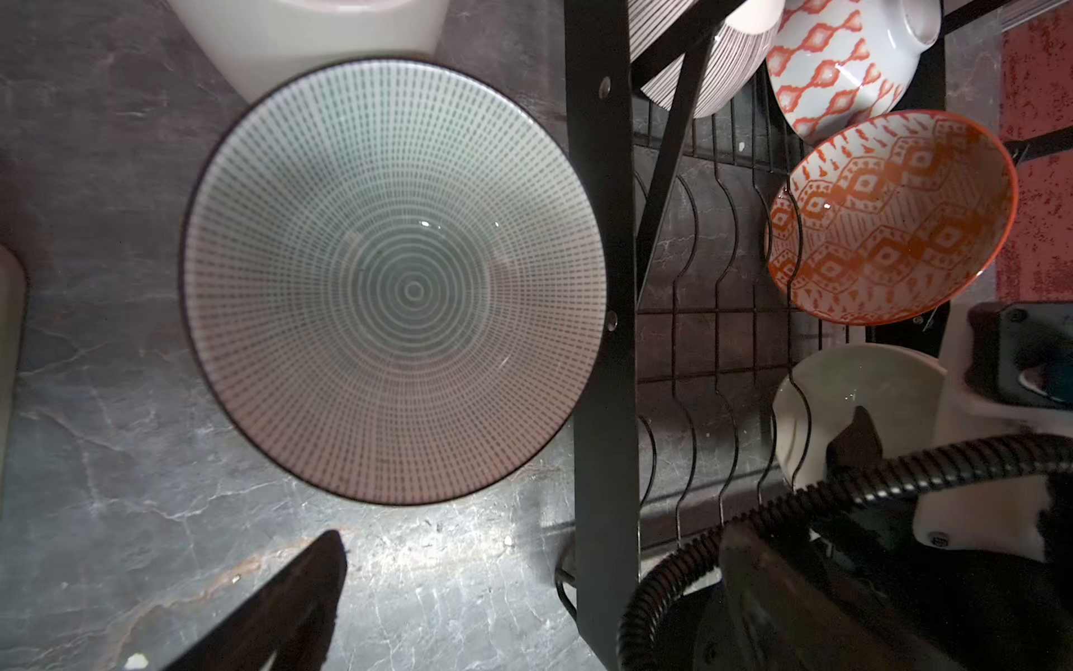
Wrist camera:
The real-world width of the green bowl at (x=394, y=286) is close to 114 millimeters.
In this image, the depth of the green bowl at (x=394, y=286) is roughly 146 millimeters.
